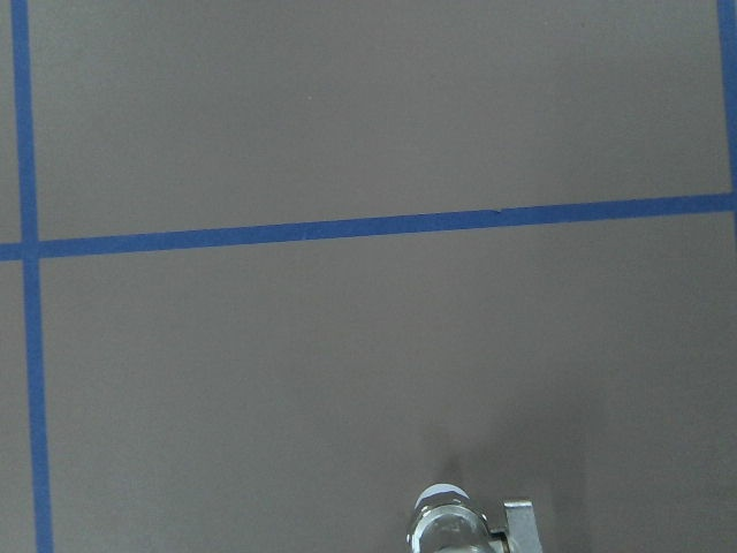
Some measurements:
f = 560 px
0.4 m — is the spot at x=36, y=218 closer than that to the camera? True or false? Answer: true
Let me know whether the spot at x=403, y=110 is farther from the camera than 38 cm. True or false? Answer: false
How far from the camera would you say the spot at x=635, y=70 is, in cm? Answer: Its depth is about 29 cm.
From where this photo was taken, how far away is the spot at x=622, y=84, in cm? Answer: Roughly 29 cm from the viewpoint.
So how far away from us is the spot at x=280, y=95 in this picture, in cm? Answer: Roughly 29 cm from the viewpoint.
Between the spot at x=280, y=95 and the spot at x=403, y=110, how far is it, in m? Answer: Somewhere around 0.06 m.
